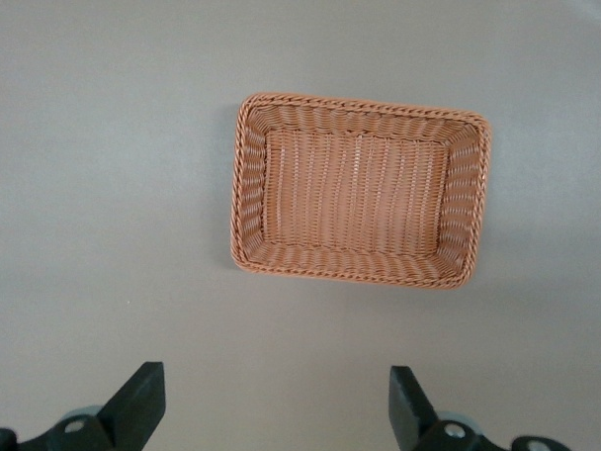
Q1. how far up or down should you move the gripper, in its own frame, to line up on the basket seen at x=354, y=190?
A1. 10.3 cm up

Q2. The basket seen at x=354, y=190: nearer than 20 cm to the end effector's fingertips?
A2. Nope

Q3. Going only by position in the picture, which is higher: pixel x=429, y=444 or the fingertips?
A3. The fingertips

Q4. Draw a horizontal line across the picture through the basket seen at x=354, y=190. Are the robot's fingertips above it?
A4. Nope

